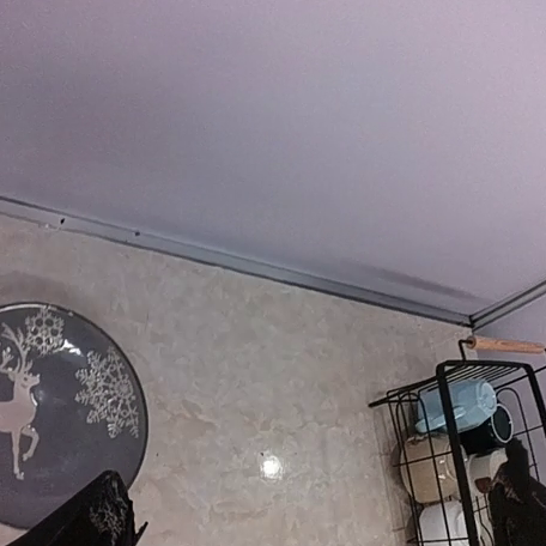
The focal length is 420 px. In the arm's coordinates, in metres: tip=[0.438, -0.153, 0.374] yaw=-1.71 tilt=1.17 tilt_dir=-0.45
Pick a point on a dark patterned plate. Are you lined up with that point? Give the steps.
Dark patterned plate: at (36, 410)
Going straight down, the gripper lands at: (90, 516)
Offset right in the picture ≈ -0.071 m
Offset up in the picture ≈ 0.085 m
Picture right, in the arm's axes = (cos(yaw), sin(yaw)) = (cos(-1.71), sin(-1.71)) = (-0.139, -0.990)
Picture up, in the arm's axes = (-sin(yaw), cos(yaw)) = (0.990, -0.139)
Move = offset right * picture right + offset up * picture up = -0.071 * (-0.139, -0.990) + 0.085 * (0.990, -0.139) = (0.094, 0.058) m
Target = tip + move = (0.438, -0.153) + (0.094, 0.058) = (0.532, -0.095) m
Distance to move = sqrt(0.094^2 + 0.058^2) = 0.110 m
Lined up (within 0.02 m)? 0.110 >= 0.02, so no
